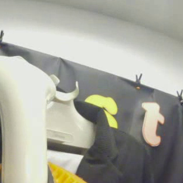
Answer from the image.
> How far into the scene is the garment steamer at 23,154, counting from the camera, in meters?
Around 0.101 m
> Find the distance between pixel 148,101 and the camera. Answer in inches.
Around 40.9 in
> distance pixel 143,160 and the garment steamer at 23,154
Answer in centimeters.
Around 25.5 cm
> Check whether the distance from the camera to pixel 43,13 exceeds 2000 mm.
No
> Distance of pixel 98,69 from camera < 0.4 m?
No
